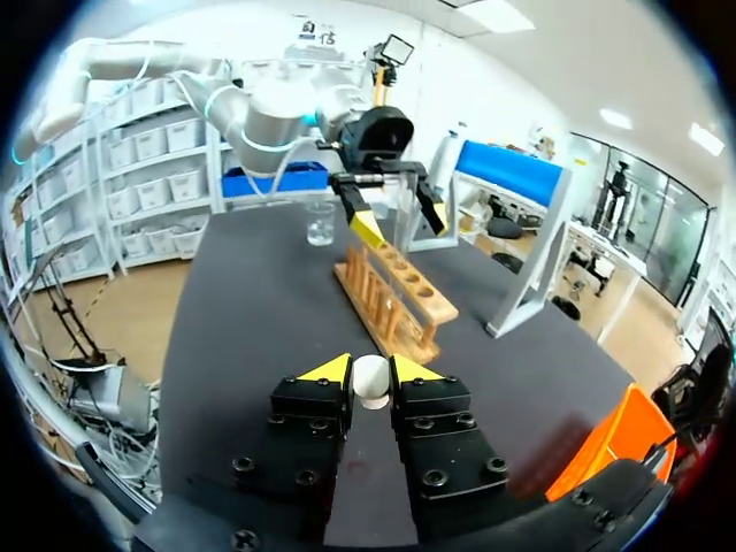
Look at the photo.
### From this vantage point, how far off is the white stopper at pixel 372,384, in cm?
9.5 centimeters

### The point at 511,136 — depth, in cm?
300.8 centimeters

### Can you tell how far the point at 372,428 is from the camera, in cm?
21.2 centimeters

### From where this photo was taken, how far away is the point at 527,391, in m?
0.246 meters

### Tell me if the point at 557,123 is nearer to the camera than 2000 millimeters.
No

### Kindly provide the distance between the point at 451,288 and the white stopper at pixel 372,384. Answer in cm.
37.9 centimeters

